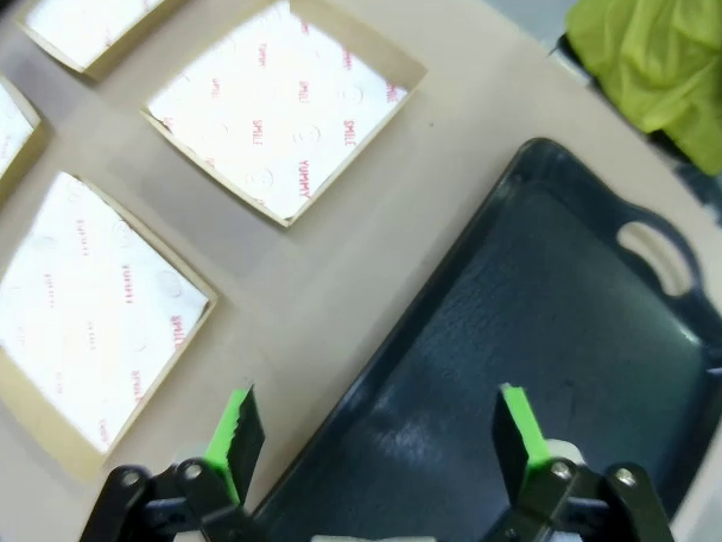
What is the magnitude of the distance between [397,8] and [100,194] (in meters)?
0.27

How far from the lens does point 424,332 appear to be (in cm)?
26.0

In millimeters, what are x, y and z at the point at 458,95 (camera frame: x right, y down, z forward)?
(73, -132, 300)

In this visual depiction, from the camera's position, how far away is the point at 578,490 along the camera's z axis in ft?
0.27

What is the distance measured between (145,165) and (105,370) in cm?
13.7

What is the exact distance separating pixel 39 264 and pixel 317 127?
20.4cm

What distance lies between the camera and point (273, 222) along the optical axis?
0.27 metres

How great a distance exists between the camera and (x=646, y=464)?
0.871ft

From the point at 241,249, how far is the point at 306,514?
0.17m

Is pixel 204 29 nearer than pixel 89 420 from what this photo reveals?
No

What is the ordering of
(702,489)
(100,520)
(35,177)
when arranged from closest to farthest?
(100,520)
(35,177)
(702,489)

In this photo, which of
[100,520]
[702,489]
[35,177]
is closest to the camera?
[100,520]

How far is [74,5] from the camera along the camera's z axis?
0.28m

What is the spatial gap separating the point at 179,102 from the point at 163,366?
6.95 inches

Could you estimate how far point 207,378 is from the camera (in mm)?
243

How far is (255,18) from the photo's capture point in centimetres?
29.0

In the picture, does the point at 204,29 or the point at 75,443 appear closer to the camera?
the point at 75,443

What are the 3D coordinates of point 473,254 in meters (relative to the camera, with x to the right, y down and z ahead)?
(0.073, -0.011, 0.273)

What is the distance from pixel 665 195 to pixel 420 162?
0.23m

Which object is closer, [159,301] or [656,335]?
[159,301]

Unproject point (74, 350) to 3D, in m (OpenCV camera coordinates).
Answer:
(-0.187, 0.050, 0.234)

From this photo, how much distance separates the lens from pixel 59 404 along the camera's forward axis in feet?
0.74

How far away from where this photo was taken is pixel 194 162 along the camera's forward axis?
0.868 feet
